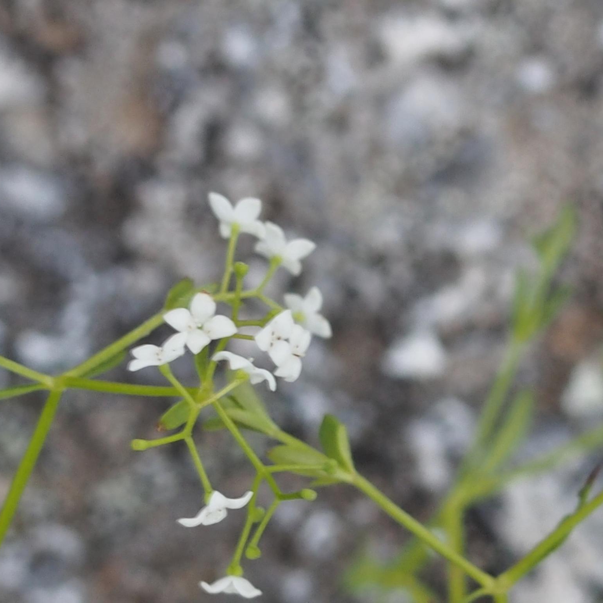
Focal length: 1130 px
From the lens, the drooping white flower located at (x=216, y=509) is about 5 centimetres away.
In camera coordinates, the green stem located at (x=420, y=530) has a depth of 6 centimetres.
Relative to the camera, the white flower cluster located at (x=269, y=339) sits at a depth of 5 centimetres.
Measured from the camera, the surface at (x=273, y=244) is 6 centimetres away.
